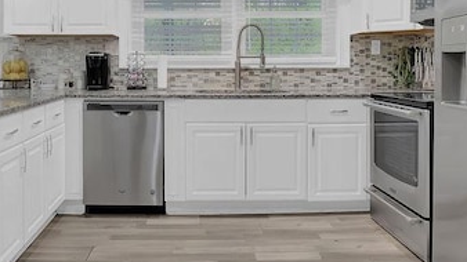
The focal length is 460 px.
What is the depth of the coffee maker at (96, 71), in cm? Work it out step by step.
Opposite edges: (97, 52), (97, 90)
Actual size ≈ 32.2 cm
Apparent size = 90 - 52 = 38 px
Depth = focal length * actual size / apparent size = 460 * 32.2 / 38 = 389.8 cm
